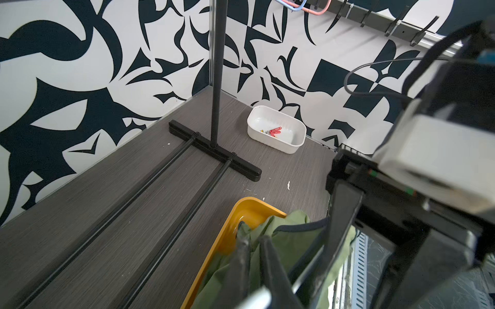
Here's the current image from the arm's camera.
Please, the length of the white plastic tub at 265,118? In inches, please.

10.1 in

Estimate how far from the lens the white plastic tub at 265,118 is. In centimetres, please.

80.6 cm

